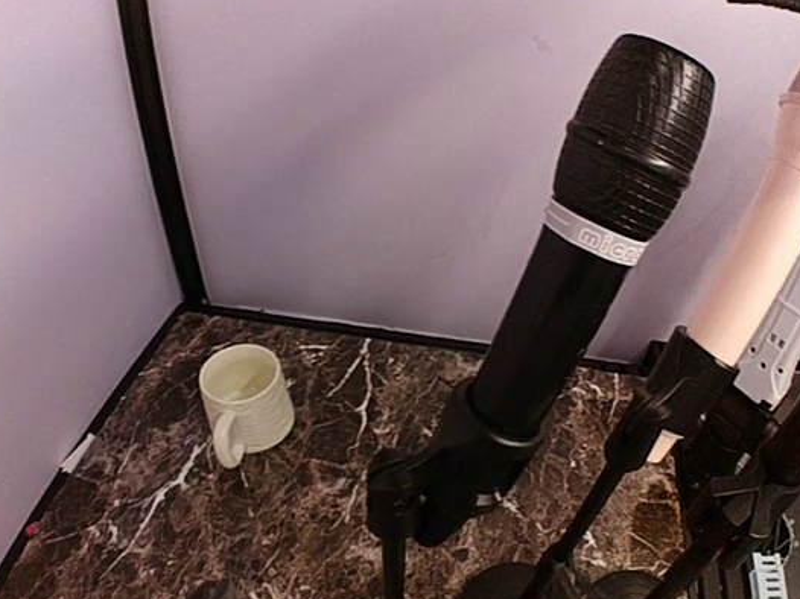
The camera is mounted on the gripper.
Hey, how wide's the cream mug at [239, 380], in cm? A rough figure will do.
Around 9 centimetres
